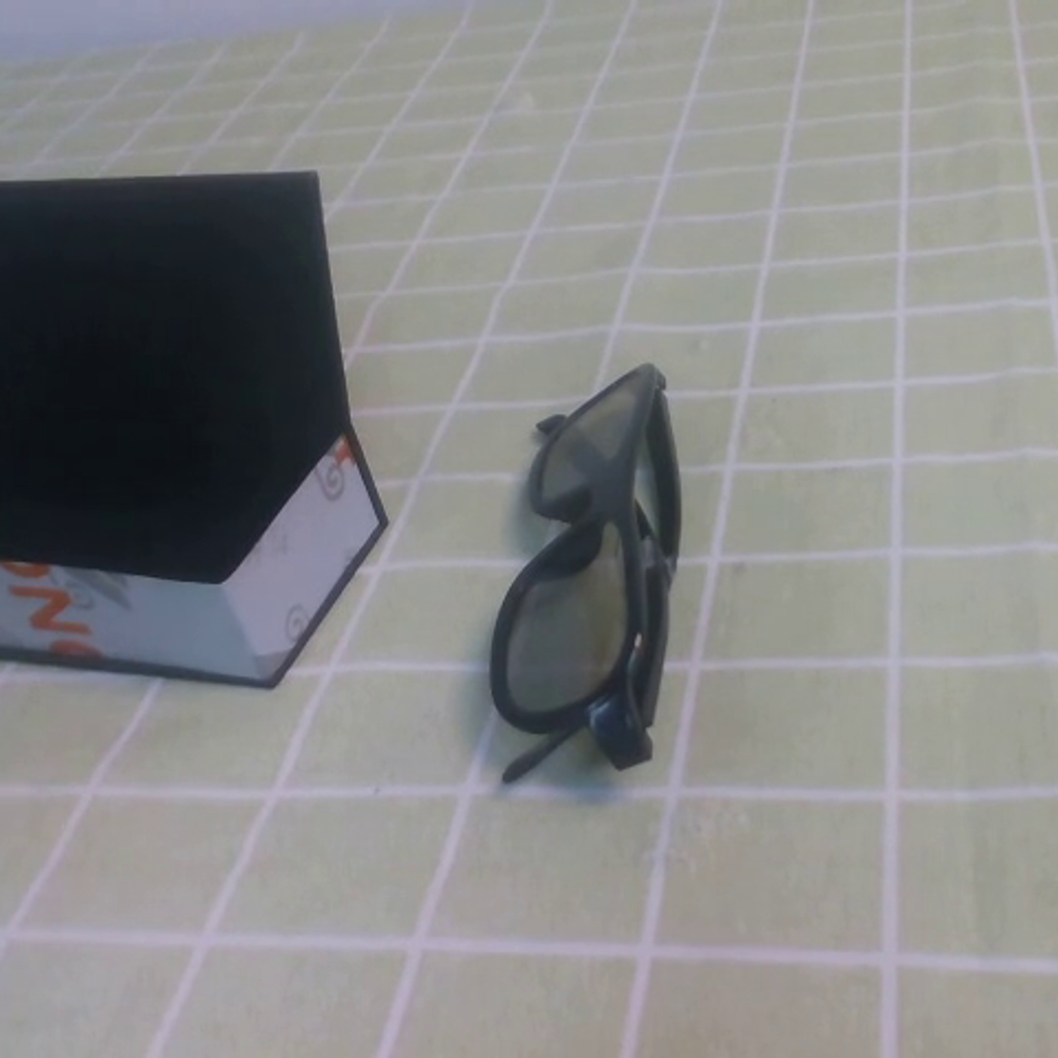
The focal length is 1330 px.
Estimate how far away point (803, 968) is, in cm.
26.3
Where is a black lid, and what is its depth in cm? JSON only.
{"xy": [173, 380], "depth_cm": 36.7}
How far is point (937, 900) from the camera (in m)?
0.270
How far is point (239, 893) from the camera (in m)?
0.300
